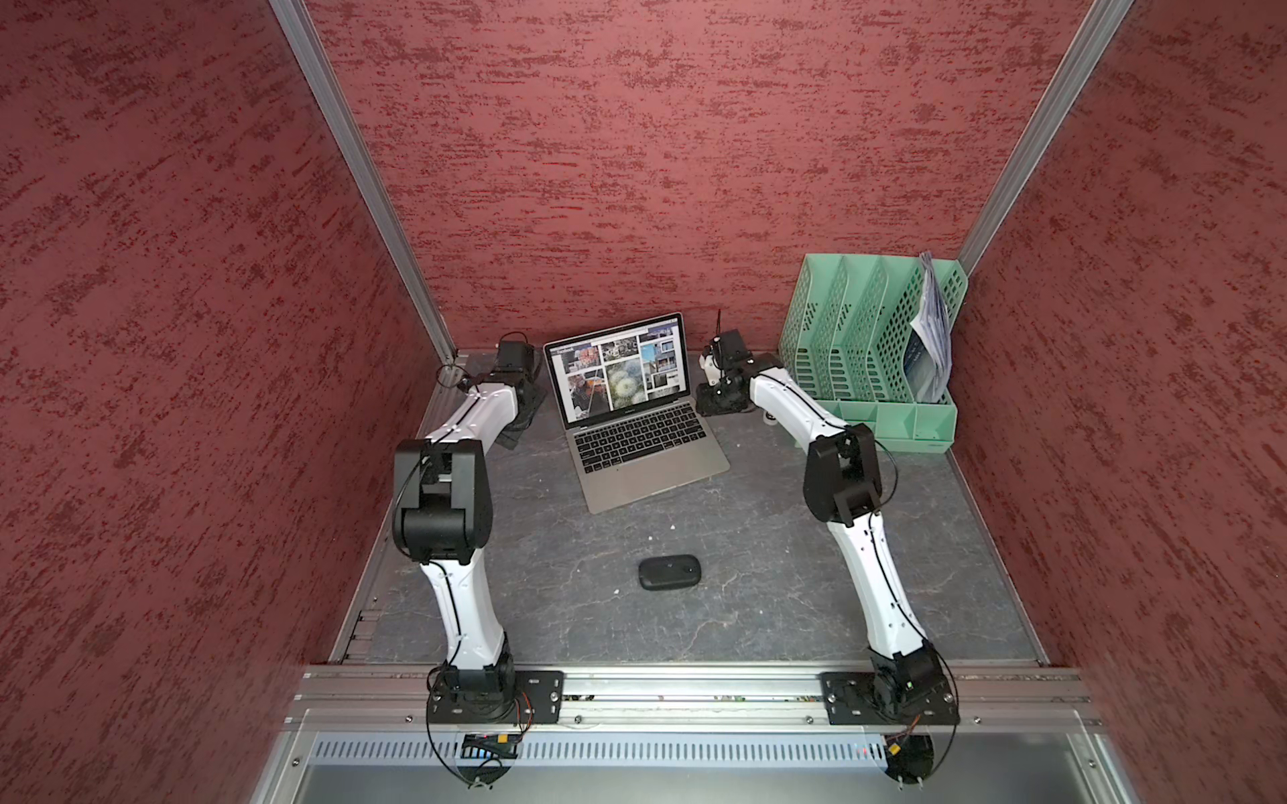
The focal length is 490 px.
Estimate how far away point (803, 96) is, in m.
0.808
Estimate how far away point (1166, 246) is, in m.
0.647
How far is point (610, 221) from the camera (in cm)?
98.8
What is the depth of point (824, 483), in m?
0.658
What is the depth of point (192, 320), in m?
0.581
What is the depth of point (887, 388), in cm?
115.1
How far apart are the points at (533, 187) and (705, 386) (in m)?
0.511
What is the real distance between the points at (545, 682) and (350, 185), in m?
0.929
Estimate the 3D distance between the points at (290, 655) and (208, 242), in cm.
60.5
